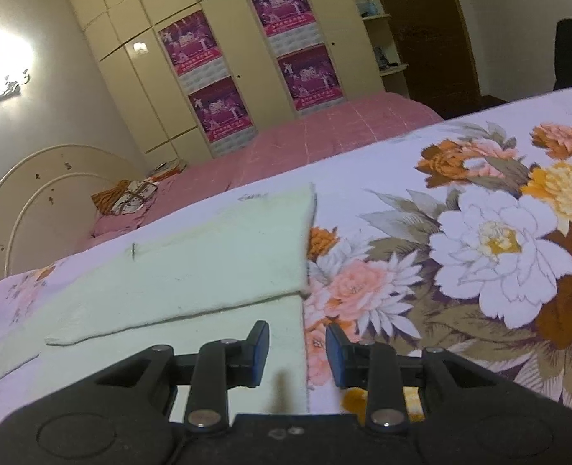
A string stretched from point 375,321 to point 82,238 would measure 190.9 cm.
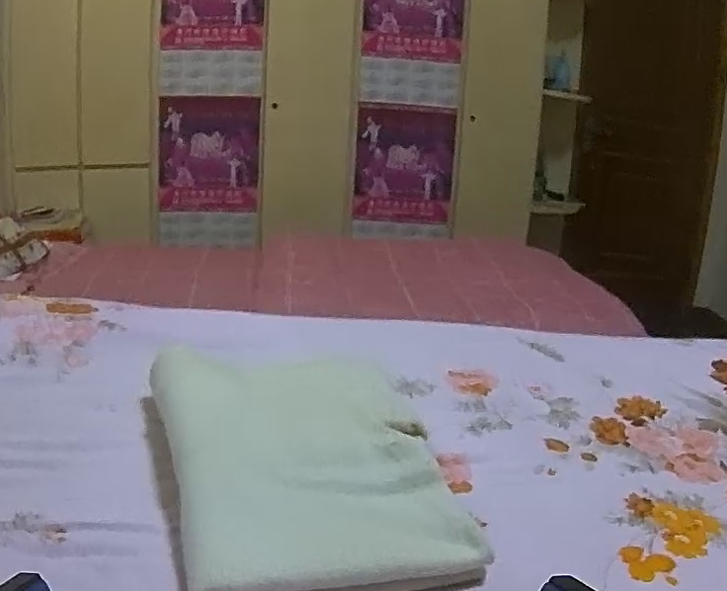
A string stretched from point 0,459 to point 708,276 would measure 415.3 cm.
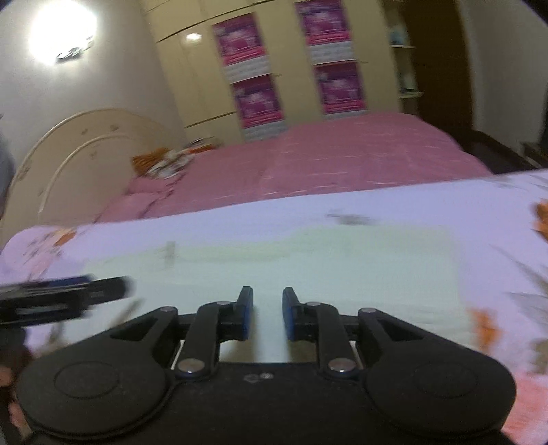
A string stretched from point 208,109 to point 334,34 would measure 143.9 cm.
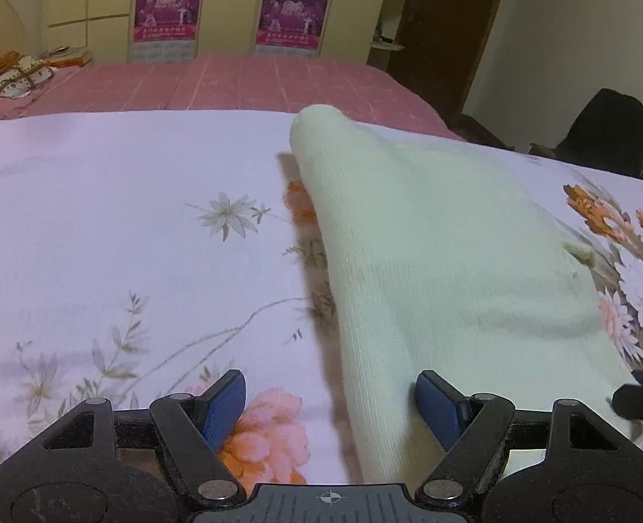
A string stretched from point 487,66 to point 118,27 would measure 314.6 cm.
